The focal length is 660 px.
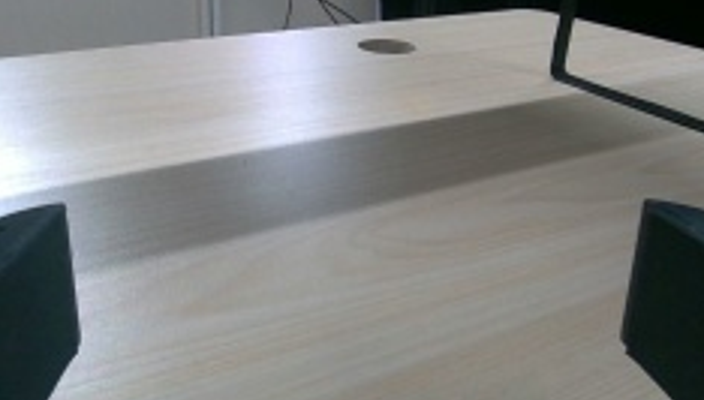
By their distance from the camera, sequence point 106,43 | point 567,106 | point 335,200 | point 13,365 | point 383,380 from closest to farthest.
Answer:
1. point 13,365
2. point 383,380
3. point 335,200
4. point 567,106
5. point 106,43

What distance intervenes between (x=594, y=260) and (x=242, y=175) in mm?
159

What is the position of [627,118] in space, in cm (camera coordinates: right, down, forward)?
(17.3, -5.2, 42.6)

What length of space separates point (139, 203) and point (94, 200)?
21mm

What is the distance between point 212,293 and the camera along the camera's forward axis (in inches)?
8.81

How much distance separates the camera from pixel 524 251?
0.868ft

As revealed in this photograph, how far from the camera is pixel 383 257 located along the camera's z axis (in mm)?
254

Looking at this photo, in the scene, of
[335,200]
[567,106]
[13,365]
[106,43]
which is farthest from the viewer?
[106,43]

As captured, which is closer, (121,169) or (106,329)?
(106,329)

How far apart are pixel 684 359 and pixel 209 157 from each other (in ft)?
0.876

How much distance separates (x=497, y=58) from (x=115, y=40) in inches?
45.27

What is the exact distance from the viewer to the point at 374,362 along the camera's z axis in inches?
7.82

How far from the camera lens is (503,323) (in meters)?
0.221

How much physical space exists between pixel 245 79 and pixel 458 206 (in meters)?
0.223

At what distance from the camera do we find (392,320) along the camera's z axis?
218 millimetres

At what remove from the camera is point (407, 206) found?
295 mm

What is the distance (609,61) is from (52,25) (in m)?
1.221

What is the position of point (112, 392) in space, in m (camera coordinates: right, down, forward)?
(-0.066, 0.053, 0.177)

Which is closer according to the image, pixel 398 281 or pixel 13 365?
pixel 13 365

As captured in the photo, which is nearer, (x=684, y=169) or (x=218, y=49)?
(x=684, y=169)

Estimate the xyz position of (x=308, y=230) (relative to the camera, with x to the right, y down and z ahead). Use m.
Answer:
(-0.018, 0.012, 0.270)

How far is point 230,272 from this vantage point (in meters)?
0.236

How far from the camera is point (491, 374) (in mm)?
197
